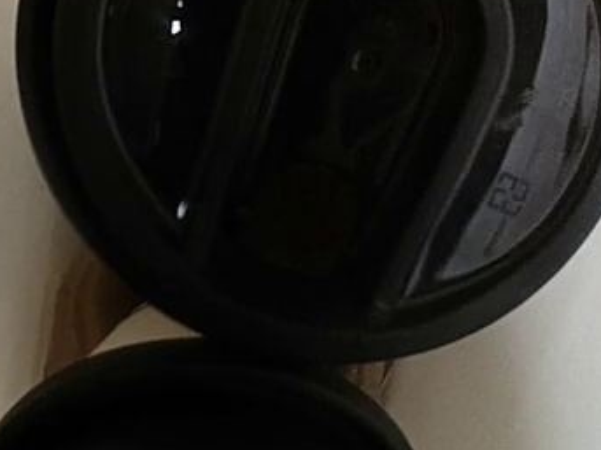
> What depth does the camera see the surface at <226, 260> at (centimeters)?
Around 8.8 cm
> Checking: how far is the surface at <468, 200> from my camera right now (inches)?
Around 3.5 in
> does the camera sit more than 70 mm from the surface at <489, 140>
Yes
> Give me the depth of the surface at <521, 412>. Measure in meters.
Around 0.190 m
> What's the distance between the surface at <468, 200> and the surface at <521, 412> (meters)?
Around 0.130 m
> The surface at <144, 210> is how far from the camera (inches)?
Around 3.4 in
